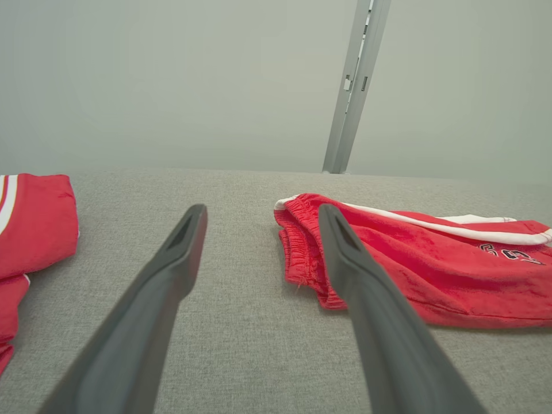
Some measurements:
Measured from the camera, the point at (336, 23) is 63 cm away.
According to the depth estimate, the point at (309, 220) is 27 cm from the camera.
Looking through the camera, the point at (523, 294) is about 25 cm away.
